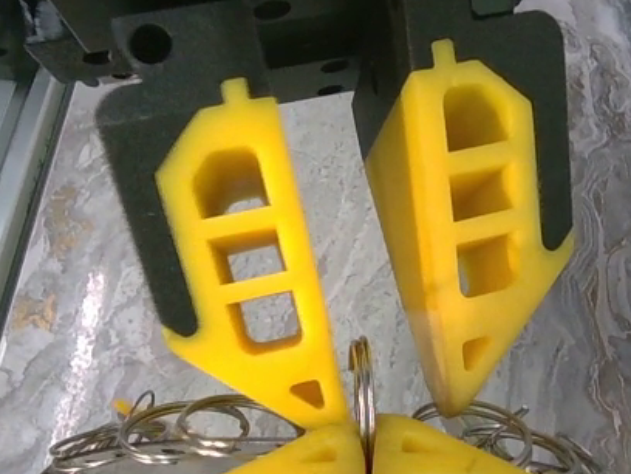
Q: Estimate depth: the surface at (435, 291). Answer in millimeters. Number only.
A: 101
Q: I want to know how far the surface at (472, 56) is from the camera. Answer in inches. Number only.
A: 3.7
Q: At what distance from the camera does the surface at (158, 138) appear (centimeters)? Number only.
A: 9.0
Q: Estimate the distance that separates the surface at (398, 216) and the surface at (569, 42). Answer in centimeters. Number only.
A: 29.8
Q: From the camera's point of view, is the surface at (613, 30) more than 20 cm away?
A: yep
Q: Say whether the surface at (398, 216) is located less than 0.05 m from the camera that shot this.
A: nope
